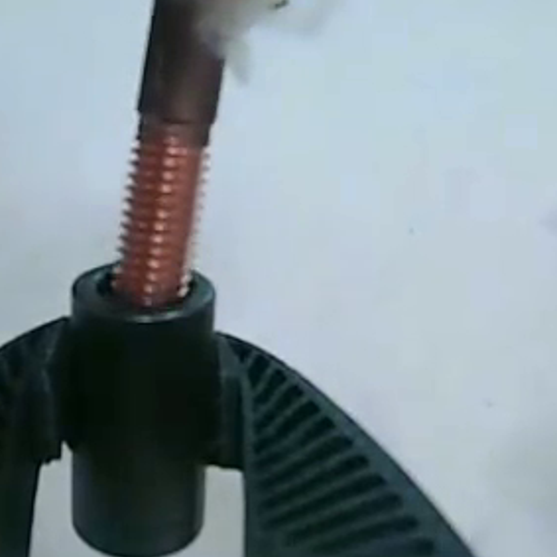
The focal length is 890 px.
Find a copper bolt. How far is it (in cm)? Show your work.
Position in the image: (180, 91)
Edge pixels: (148, 308), (192, 6)
Apparent size = √((192 - 148)² + (308 - 6)²) = 305 px
Physical size ≈ 3.8 cm
Depth = focal length × physical size / apparent size = 890 × 3.8 / 305 = 11.1 cm
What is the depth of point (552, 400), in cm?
18.3
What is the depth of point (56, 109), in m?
0.321
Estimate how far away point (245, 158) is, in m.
0.277
